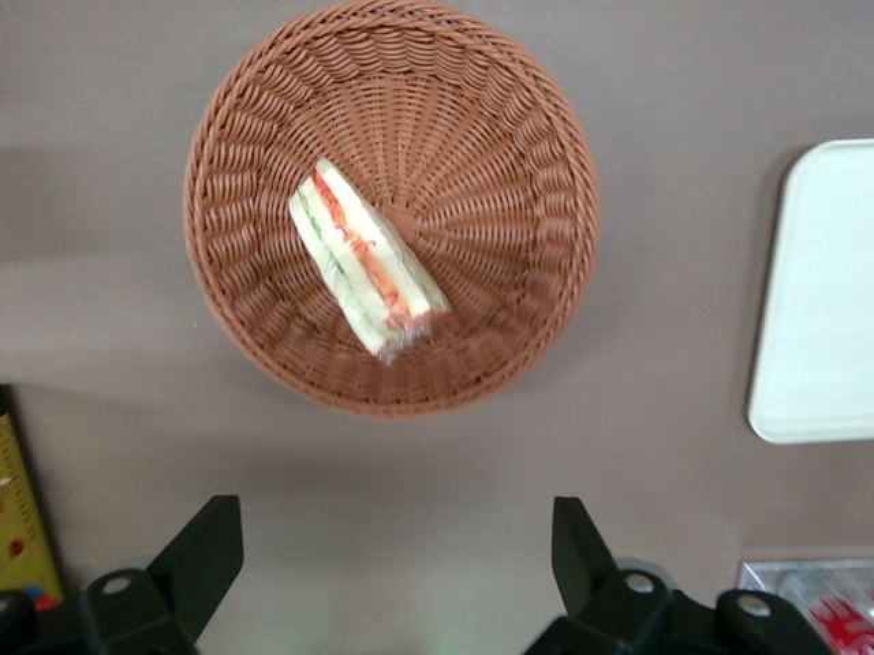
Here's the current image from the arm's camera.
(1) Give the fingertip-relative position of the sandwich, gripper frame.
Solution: 33 mm left, 71 mm up, 191 mm forward
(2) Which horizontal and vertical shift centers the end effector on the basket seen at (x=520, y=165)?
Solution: 75 mm right, 139 mm up
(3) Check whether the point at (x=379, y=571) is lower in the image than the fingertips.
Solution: yes
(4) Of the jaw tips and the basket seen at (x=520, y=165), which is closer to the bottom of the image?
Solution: the jaw tips
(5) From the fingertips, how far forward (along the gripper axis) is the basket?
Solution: approximately 268 mm
